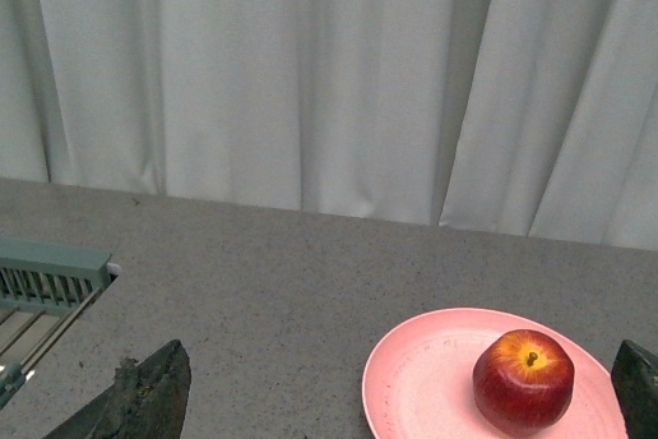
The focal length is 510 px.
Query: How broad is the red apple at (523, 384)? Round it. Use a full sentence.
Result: A gripper closing on the red apple at (523, 384) needs an opening of about 3 inches.
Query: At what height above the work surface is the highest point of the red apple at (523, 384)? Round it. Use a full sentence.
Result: The top of the red apple at (523, 384) is 3 inches above the work surface.
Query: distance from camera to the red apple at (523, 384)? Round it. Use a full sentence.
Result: Looking through the camera, the red apple at (523, 384) is about 15 inches away.
